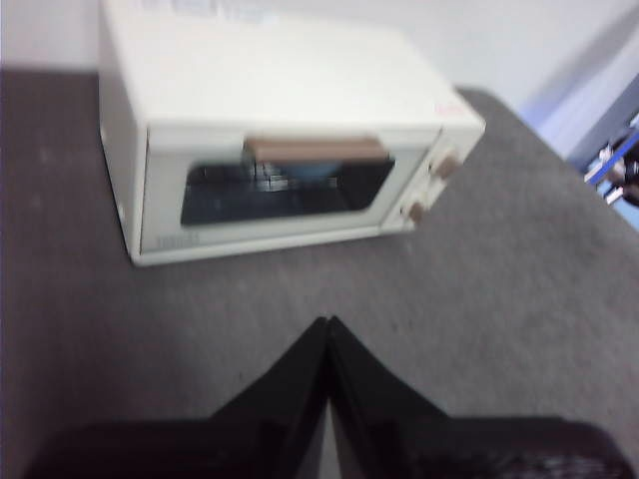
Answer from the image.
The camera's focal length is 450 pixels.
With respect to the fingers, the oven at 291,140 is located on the left.
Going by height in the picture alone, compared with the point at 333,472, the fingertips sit higher.
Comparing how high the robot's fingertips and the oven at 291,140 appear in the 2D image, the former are lower.
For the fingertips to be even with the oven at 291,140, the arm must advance 28.9 centimeters.
